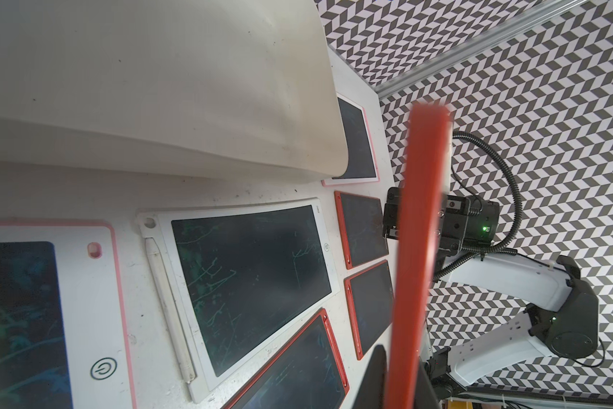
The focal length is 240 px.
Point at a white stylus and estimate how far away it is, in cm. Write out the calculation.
Location: (170, 312)
Edges: (149, 237), (190, 382)
Apparent size = √((190 - 149)² + (382 - 237)²) = 151 px
Actual size ≈ 12.3 cm
Distance from the camera = focal length · actual size / apparent size = 240 · 12.3 / 151 = 19.5 cm
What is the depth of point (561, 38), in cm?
63.0
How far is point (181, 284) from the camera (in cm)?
22.1
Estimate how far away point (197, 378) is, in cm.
21.6
